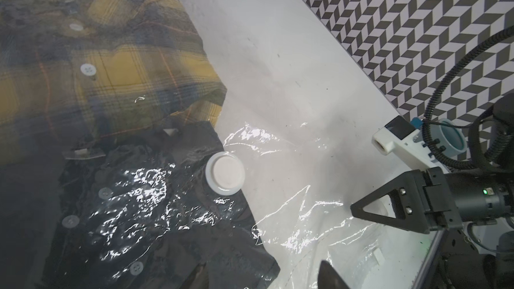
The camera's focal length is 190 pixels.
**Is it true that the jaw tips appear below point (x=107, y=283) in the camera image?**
No

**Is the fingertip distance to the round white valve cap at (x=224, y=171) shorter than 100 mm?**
No

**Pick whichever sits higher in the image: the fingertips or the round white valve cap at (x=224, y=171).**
The round white valve cap at (x=224, y=171)

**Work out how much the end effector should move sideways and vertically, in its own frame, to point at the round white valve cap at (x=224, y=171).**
30 mm left, 56 mm down

